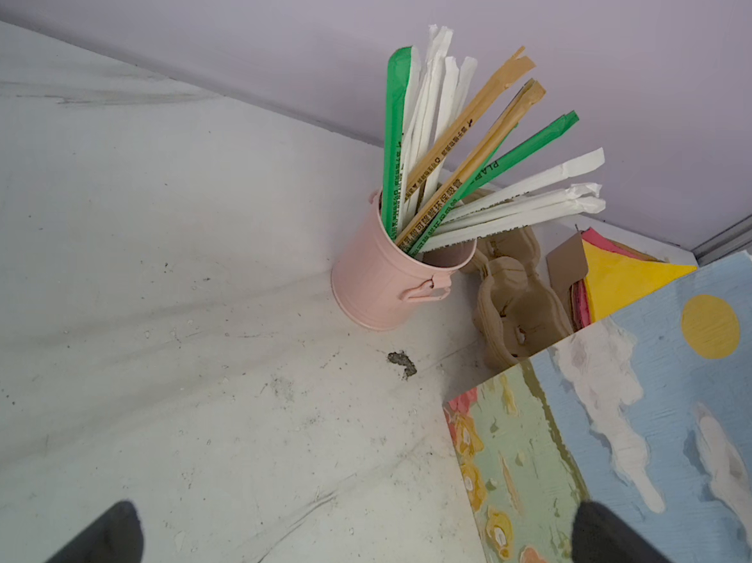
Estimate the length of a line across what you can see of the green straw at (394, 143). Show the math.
Real span ≈ 12.9 cm
Edges: (389, 236), (400, 49)
Span in the image = √((400 − 389)² + (236 − 49)²) = 187 px
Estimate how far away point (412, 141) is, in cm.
35.0
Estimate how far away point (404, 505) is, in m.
0.36
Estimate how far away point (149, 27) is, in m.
0.46
